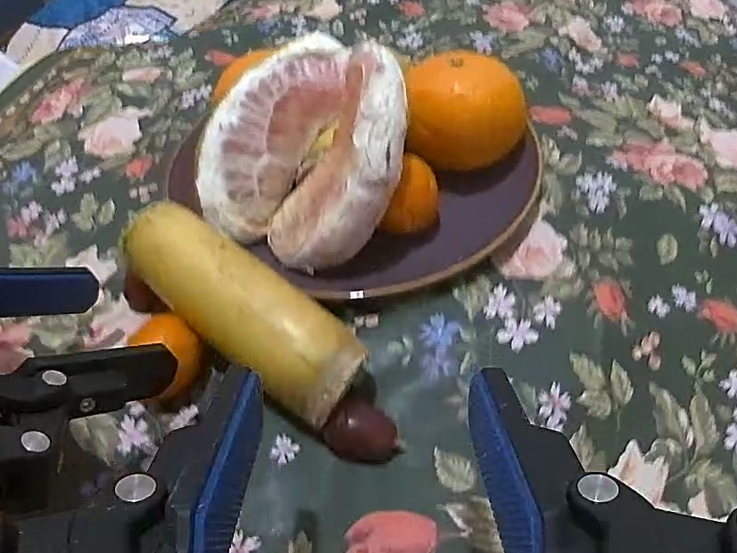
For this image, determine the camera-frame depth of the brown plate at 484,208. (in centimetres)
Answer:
25.7
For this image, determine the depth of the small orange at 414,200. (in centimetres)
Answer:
23.8
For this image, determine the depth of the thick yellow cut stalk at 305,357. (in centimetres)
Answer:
17.4
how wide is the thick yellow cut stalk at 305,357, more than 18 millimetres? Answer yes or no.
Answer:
yes
